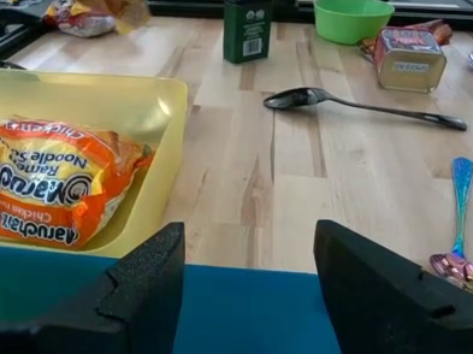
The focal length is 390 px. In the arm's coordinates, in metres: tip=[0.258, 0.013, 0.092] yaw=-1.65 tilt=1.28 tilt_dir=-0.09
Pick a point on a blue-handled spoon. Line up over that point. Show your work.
Blue-handled spoon: pixel (461, 272)
Going straight down, the gripper lands: below the image
Offset right in the image: about 0.141 m
Offset up in the image: about 0.074 m
Image right, in the arm's axes = (cos(yaw), sin(yaw)) = (cos(-1.65), sin(-1.65)) = (-0.079, -0.997)
Image up, in the arm's axes = (-sin(yaw), cos(yaw)) = (0.997, -0.079)
Move = offset right * image right + offset up * image up = 0.141 * (-0.079, -0.997) + 0.074 * (0.997, -0.079) = (0.063, -0.146) m
Target = tip + move = (0.258, 0.013) + (0.063, -0.146) = (0.321, -0.133) m
Length of the move = sqrt(0.063^2 + (-0.146)^2) = 0.159 m
Lined up to begin with (within 0.02 m)? 0.159 >= 0.02, so no
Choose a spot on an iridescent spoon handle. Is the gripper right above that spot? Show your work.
Iridescent spoon handle: pixel (461, 164)
Going straight down, the gripper lands: below the image
Offset right in the image: about 0.204 m
Offset up in the image: about 0.195 m
Image right, in the arm's axes = (cos(yaw), sin(yaw)) = (cos(-1.65), sin(-1.65)) = (-0.079, -0.997)
Image up, in the arm's axes = (-sin(yaw), cos(yaw)) = (0.997, -0.079)
Move = offset right * image right + offset up * image up = 0.204 * (-0.079, -0.997) + 0.195 * (0.997, -0.079) = (0.178, -0.219) m
Target = tip + move = (0.258, 0.013) + (0.178, -0.219) = (0.436, -0.206) m
Length of the move = sqrt(0.178^2 + (-0.219)^2) = 0.282 m
Lined up (within 0.02 m)? 0.282 >= 0.02, so no
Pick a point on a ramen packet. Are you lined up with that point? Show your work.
Ramen packet: pixel (31, 184)
Going straight down, the gripper lands: below the image
Offset right in the image: about -0.123 m
Offset up in the image: about 0.110 m
Image right, in the arm's axes = (cos(yaw), sin(yaw)) = (cos(-1.65), sin(-1.65)) = (-0.079, -0.997)
Image up, in the arm's axes = (-sin(yaw), cos(yaw)) = (0.997, -0.079)
Move = offset right * image right + offset up * image up = -0.123 * (-0.079, -0.997) + 0.110 * (0.997, -0.079) = (0.119, 0.114) m
Target = tip + move = (0.258, 0.013) + (0.119, 0.114) = (0.377, 0.127) m
Length of the move = sqrt(0.119^2 + 0.114^2) = 0.165 m
Lined up (within 0.02 m)? 0.165 >= 0.02, so no
